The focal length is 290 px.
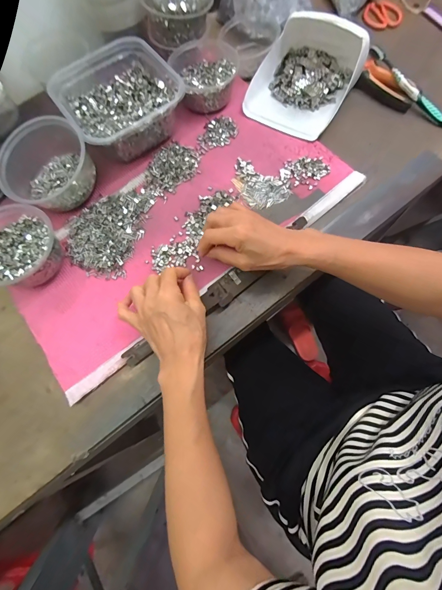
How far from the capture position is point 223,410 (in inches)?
40.25

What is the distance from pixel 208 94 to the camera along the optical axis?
1.509 feet

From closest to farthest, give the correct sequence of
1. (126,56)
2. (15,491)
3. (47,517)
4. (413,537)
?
1. (413,537)
2. (15,491)
3. (126,56)
4. (47,517)

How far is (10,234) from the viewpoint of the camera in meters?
0.407

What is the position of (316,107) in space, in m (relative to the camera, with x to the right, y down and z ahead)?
(0.162, -0.319, 0.489)

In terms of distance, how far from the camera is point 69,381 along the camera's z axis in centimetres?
37.0

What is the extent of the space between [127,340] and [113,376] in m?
0.051

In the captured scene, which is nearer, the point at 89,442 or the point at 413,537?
the point at 413,537

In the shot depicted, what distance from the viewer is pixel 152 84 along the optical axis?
1.544 feet

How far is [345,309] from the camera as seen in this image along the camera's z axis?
1.840ft

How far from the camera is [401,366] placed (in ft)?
1.684

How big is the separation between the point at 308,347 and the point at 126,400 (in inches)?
31.10

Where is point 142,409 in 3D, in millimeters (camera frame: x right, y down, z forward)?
(-101, 147, 369)

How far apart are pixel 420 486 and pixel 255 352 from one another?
39.0 centimetres

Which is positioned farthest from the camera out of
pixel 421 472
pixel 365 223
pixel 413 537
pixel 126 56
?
pixel 126 56

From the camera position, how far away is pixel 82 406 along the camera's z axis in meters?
0.372

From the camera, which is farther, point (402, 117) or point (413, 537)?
point (402, 117)

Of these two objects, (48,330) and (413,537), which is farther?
(48,330)

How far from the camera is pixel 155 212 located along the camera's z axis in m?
0.445

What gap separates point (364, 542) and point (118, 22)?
0.748m

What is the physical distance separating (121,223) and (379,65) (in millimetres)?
514

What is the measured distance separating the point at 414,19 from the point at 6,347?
3.081ft

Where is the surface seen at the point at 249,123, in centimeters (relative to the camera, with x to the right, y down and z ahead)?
(4.9, -29.4, 49.1)
